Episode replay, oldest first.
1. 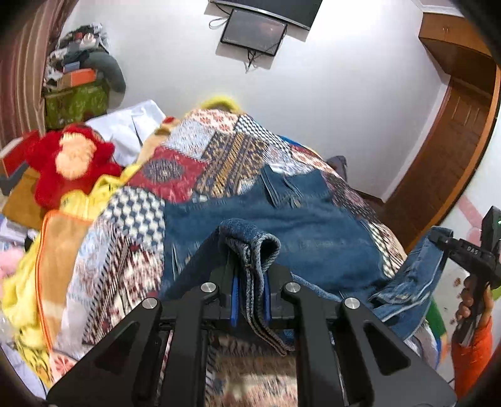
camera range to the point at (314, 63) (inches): 44.0
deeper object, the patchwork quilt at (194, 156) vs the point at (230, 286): patchwork quilt at (194, 156)
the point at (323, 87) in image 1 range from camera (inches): 49.1
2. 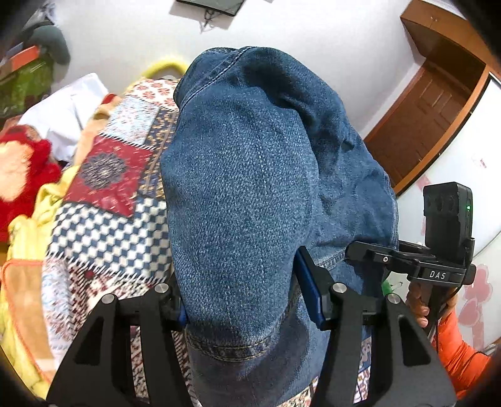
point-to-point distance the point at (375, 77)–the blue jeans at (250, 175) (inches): 82.4
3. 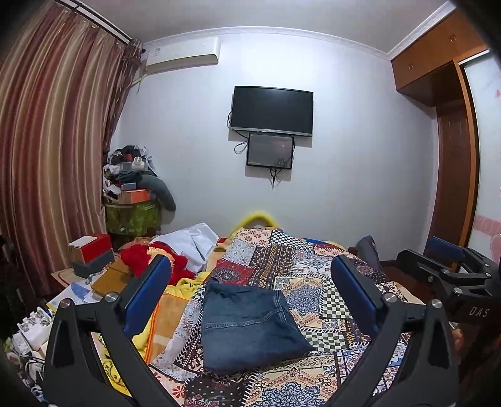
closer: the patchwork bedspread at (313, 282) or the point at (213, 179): patchwork bedspread at (313, 282)
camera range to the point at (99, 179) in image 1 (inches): 15.0
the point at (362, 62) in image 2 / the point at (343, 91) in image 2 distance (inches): 14.3
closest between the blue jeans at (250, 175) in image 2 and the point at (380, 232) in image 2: blue jeans at (250, 175) in image 2
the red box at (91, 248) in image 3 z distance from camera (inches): 31.0
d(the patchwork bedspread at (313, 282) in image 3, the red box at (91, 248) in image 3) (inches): 44.4
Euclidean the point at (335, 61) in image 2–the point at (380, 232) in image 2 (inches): 64.9
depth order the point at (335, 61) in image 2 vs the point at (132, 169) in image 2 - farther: point at (335, 61) in image 2
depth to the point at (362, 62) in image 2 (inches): 45.2
